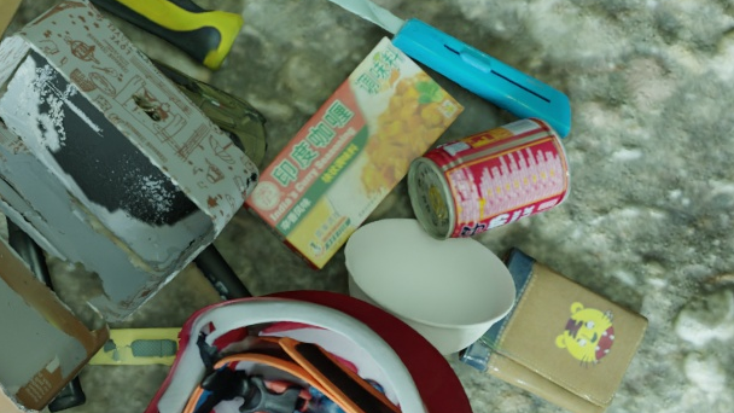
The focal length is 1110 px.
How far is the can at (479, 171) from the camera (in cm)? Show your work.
Edges: (410, 203), (565, 152)
True size ≈ 11.3 cm
Size in the image = √((565 − 410)² + (203 − 152)²) = 163 px
Depth = focal length × true size / size in the image = 1110 × 11.3 / 163 = 77.0 cm
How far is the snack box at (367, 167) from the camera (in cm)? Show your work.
Edges: (425, 71), (279, 234)
True size ≈ 15.6 cm
Size in the image = √((425 − 279)² + (234 − 71)²) = 219 px
Depth = focal length × true size / size in the image = 1110 × 15.6 / 219 = 79.1 cm
